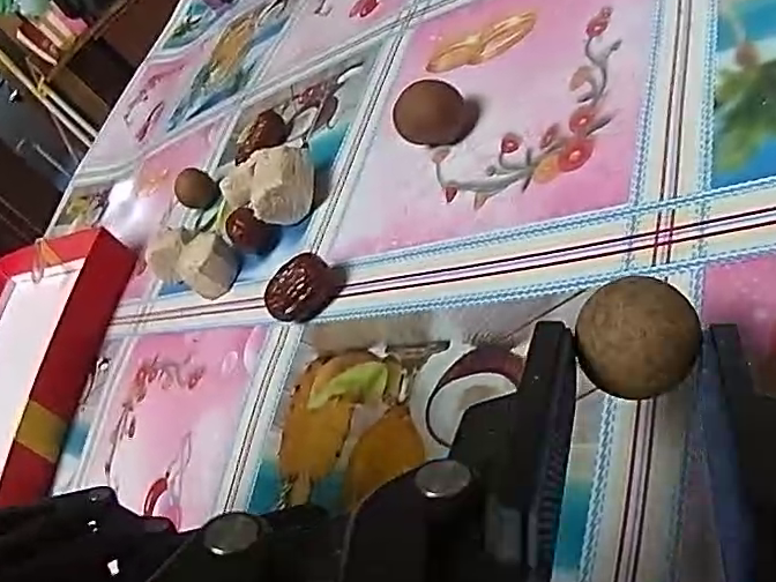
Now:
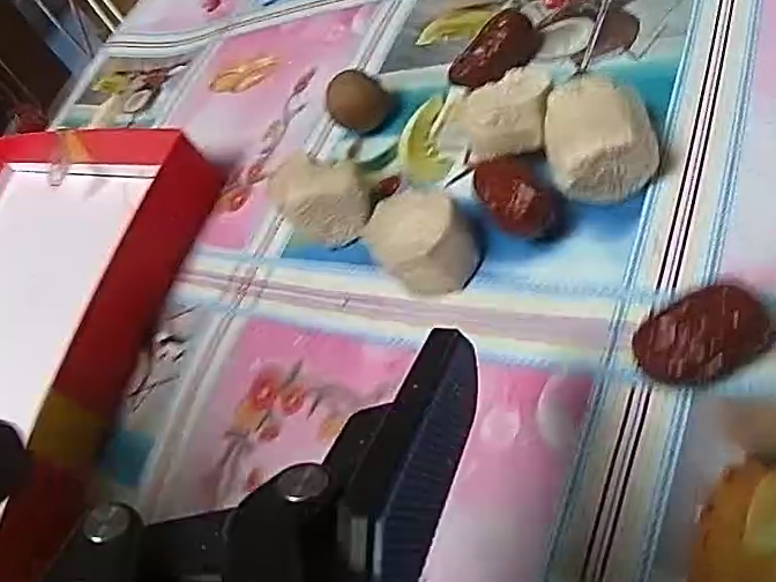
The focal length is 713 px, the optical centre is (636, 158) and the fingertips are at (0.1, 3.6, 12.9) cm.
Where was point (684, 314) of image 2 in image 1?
[283, 276]
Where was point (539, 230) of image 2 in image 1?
[256, 246]
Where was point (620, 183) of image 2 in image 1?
[291, 209]
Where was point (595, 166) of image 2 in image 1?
[268, 202]
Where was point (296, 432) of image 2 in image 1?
[151, 392]
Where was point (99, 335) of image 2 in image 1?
[56, 367]
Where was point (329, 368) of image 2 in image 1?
[170, 352]
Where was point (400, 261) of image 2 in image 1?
[189, 279]
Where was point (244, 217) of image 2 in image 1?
[143, 278]
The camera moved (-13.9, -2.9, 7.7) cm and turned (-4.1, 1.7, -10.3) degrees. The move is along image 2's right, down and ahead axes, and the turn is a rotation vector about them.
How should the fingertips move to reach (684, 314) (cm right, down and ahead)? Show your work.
In image 1: (283, 276)
Lens distortion: too large to triangulate
Estimated depth ≈ 13.8 cm
Right of the camera = (x - centre x) * depth / focal length = (684 - 636) * 13.8 / 713 = 0.9 cm
Down from the camera = (y - centre y) * depth / focal length = (314 - 158) * 13.8 / 713 = 3.0 cm
Offset = (right, down, depth) - fingertips = (0.9, 3.0, 13.8) - (0.1, 3.6, 12.9) = (0.8, -0.6, 0.9) cm
Is that point where the fingertips would close? maybe
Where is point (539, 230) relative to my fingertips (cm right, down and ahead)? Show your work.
In image 1: (256, 246)
Lens distortion: too large to triangulate
Estimated depth ≈ 17.4 cm
Right of the camera = (x - centre x) * depth / focal length = (539 - 636) * 17.4 / 713 = -2.4 cm
Down from the camera = (y - centre y) * depth / focal length = (230 - 158) * 17.4 / 713 = 1.8 cm
Offset = (right, down, depth) - fingertips = (-2.4, 1.8, 17.4) - (0.1, 3.6, 12.9) = (-2.5, -1.8, 4.5) cm
Is that point where the fingertips would close? no
